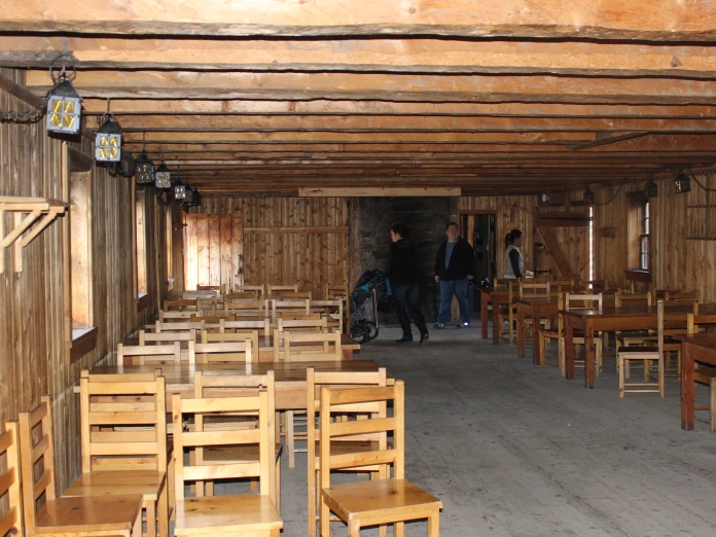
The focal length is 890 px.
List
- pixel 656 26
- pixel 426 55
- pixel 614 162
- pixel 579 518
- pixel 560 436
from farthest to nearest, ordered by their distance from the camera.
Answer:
pixel 614 162 > pixel 560 436 > pixel 579 518 > pixel 426 55 > pixel 656 26

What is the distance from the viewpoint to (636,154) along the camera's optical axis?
9270 millimetres

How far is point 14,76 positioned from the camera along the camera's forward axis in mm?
4849

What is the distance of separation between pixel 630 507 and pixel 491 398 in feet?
12.0

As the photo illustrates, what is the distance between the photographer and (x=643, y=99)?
224 inches

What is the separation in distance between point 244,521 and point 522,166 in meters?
7.87

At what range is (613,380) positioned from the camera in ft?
33.5

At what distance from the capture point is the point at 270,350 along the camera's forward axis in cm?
738

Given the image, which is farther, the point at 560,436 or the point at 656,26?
the point at 560,436

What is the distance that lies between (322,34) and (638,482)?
3990mm

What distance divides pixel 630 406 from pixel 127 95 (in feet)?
19.0

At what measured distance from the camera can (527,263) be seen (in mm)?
18340

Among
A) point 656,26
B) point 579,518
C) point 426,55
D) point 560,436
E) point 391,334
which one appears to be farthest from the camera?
point 391,334

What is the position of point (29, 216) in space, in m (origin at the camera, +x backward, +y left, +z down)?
(-4.29, 1.59, -0.25)

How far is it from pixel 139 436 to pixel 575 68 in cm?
304

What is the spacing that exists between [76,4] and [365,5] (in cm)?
113

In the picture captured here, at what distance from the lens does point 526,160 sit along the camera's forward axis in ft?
32.5

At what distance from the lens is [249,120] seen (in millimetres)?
7037

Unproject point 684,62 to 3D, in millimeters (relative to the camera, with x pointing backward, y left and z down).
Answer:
(-4850, -1764, -1114)

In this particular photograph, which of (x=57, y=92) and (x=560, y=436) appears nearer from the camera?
(x=57, y=92)

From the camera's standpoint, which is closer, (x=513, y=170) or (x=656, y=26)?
(x=656, y=26)

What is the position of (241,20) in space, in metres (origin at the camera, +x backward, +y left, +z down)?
(-3.53, 0.46, -0.98)

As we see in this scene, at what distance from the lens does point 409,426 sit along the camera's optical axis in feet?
25.9
